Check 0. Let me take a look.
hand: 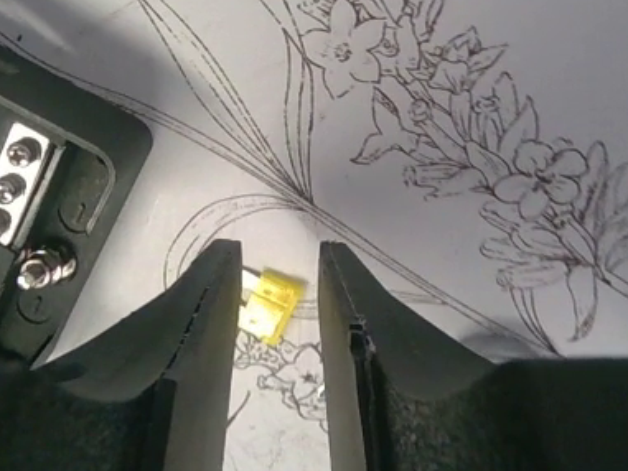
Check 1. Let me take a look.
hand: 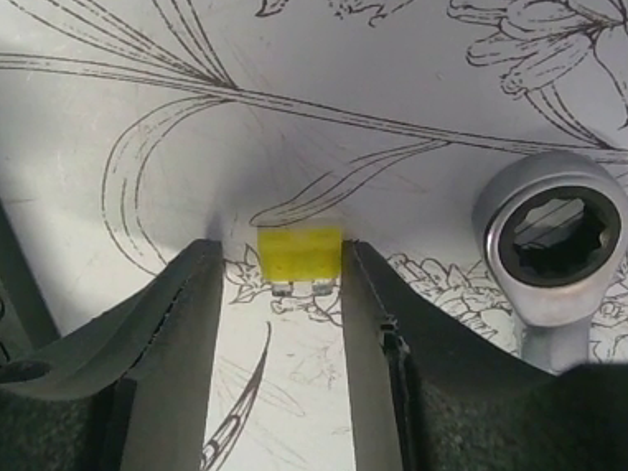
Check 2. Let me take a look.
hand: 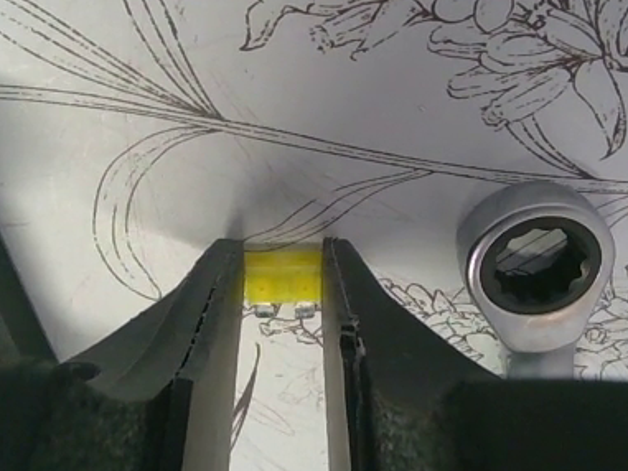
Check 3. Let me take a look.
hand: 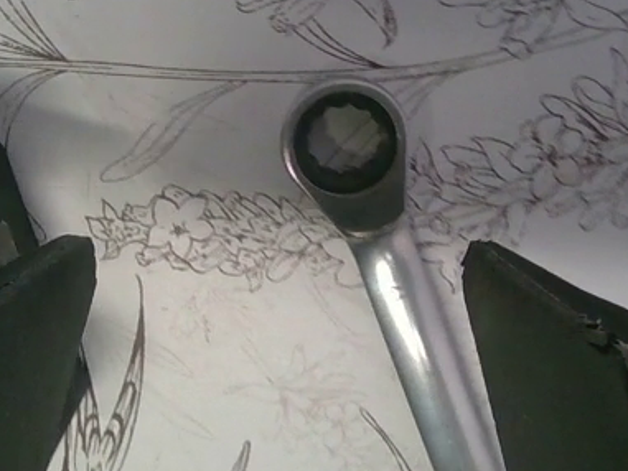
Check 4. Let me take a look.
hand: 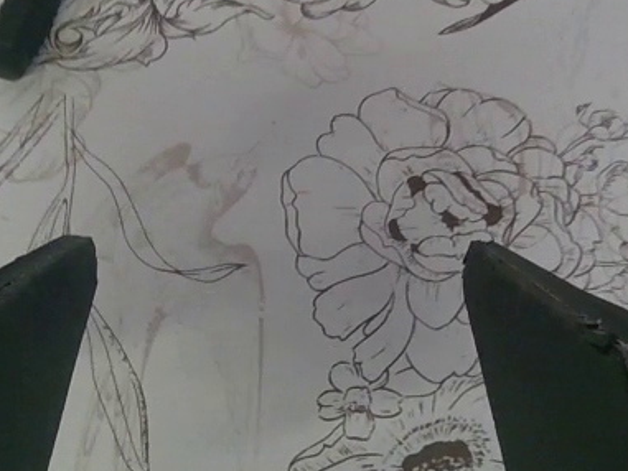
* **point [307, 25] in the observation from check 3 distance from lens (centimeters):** 16
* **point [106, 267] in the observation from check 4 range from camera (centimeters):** 22
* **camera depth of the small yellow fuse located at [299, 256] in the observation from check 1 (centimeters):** 15
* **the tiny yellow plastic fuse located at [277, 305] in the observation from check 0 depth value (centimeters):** 18
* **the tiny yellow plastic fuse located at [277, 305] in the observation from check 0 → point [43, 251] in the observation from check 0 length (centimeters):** 6
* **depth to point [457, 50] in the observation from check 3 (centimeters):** 16
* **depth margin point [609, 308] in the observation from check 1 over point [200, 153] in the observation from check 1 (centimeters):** 3
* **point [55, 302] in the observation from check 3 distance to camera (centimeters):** 12
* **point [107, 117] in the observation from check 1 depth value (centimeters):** 13
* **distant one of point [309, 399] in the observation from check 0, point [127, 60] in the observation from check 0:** point [309, 399] in the observation from check 0
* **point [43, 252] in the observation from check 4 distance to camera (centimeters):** 13
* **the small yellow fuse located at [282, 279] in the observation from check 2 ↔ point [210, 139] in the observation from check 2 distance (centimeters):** 4
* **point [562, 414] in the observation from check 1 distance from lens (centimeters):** 4
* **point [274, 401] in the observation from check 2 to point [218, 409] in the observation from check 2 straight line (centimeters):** 9
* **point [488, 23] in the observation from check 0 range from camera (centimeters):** 16
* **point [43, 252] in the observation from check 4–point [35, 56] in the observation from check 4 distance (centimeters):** 14
